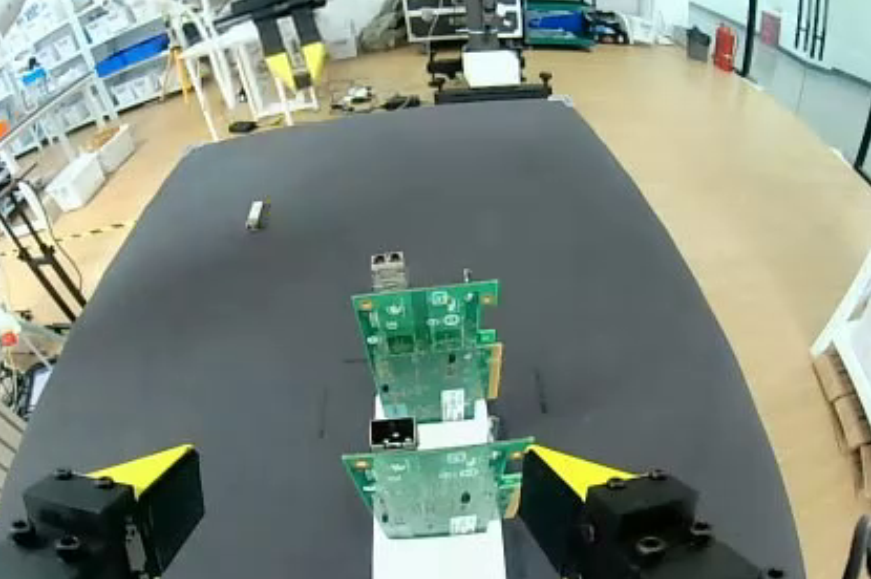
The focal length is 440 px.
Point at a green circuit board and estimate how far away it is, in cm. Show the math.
Position in the image: (435, 363)
Edges: (367, 361), (501, 347)
Apparent size = √((501 − 367)² + (361 − 347)²) = 135 px
True size ≈ 6.9 cm
Depth = focal length × true size ÷ apparent size = 440 × 6.9 ÷ 135 = 22.5 cm
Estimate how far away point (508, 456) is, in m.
0.148
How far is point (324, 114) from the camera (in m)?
2.568
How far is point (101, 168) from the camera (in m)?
2.742
